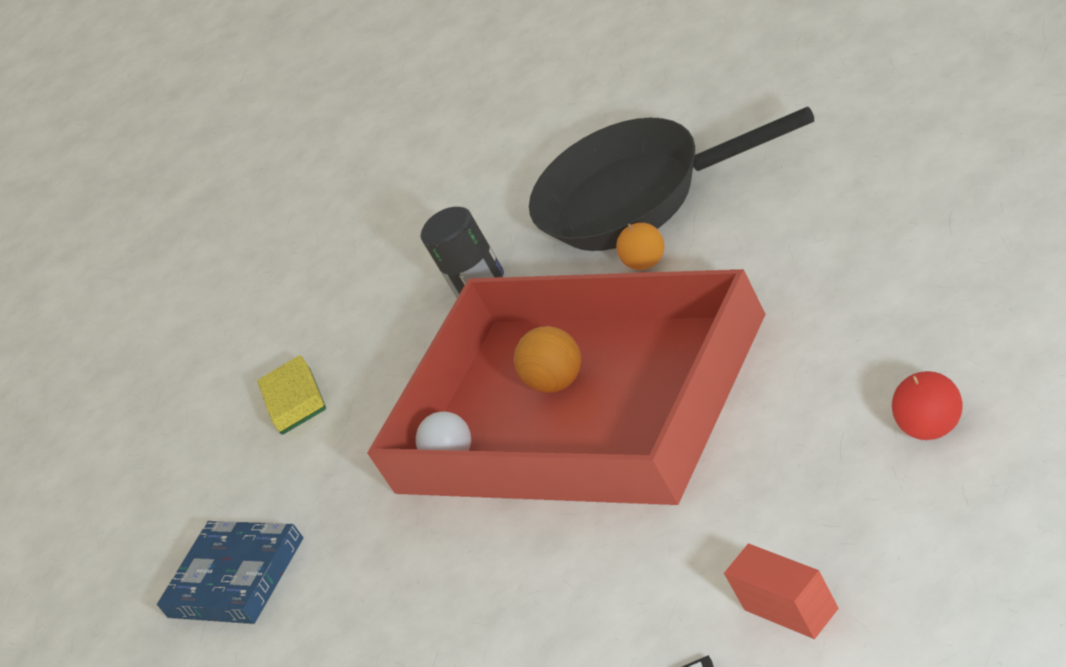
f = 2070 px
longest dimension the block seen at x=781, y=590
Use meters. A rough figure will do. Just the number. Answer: 0.1
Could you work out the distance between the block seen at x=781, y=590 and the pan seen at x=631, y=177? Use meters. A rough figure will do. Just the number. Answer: 0.9
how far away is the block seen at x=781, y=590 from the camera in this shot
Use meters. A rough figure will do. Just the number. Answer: 2.1
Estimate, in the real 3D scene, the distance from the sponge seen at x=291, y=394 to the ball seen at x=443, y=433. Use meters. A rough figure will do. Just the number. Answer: 0.3
